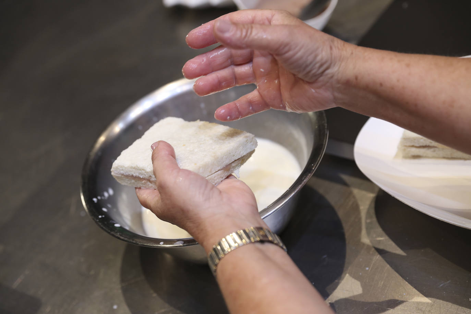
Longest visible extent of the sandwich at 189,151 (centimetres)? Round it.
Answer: Roughly 14 cm.
